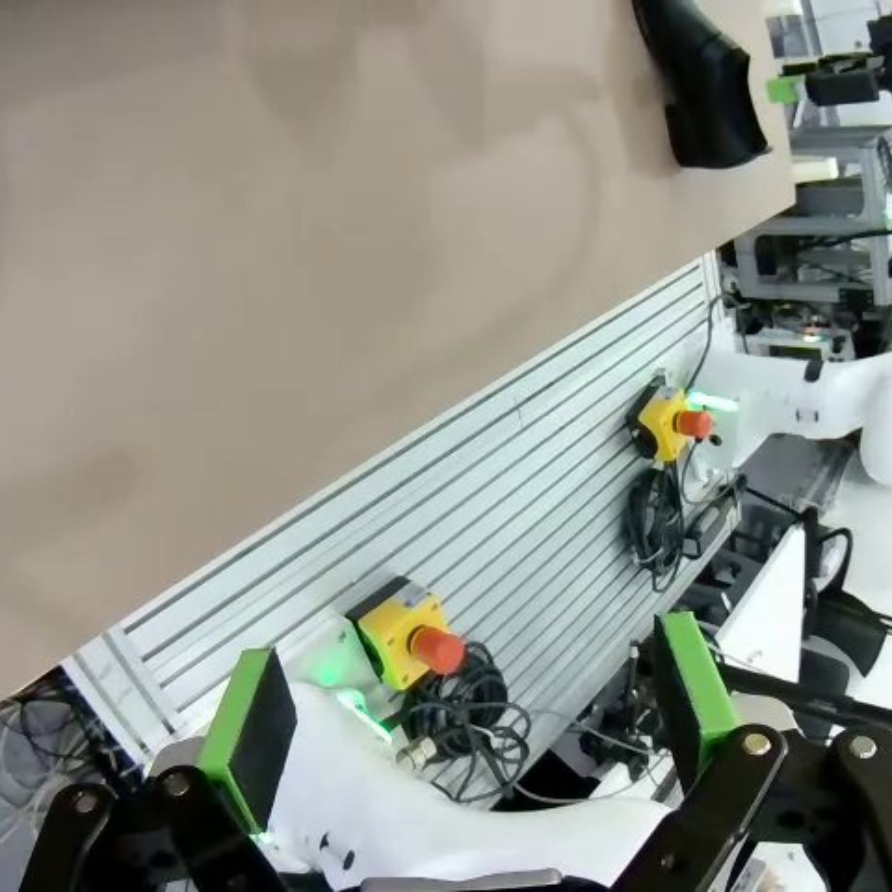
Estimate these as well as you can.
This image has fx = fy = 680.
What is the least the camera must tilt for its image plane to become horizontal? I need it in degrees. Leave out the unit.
43
